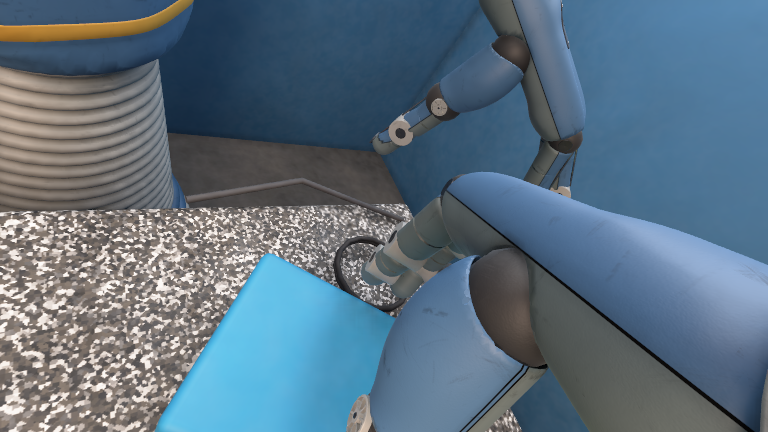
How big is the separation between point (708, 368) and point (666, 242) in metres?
0.032

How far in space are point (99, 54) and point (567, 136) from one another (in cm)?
65.0

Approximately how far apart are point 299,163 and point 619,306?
1.785 meters

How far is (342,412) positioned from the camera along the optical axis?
26.9 centimetres

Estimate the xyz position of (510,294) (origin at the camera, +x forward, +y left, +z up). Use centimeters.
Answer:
(10.6, -3.7, -2.3)

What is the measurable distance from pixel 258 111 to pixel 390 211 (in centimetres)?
115.3

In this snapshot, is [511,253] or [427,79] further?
[427,79]

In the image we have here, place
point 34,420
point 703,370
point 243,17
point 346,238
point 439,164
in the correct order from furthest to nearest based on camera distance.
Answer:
point 439,164 → point 243,17 → point 346,238 → point 34,420 → point 703,370

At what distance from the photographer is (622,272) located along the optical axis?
0.268 feet

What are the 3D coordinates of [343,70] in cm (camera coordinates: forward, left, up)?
(157.8, 17.7, 63.6)

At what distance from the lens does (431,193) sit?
184.9 centimetres

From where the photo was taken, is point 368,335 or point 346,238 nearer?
point 368,335

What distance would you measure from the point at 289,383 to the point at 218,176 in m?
1.404

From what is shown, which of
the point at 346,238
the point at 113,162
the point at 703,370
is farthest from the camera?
the point at 113,162

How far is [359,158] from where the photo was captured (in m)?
2.045

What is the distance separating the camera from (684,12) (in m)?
1.037

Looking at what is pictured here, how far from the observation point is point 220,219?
1.622ft

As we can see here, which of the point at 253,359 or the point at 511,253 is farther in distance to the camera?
the point at 253,359

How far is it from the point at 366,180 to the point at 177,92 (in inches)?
37.36

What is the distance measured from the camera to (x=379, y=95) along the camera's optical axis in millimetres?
1787

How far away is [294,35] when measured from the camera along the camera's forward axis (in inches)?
53.45

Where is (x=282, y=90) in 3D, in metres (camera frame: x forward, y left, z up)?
(1.541, 0.434, 0.536)

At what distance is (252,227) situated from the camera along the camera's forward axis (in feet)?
1.681
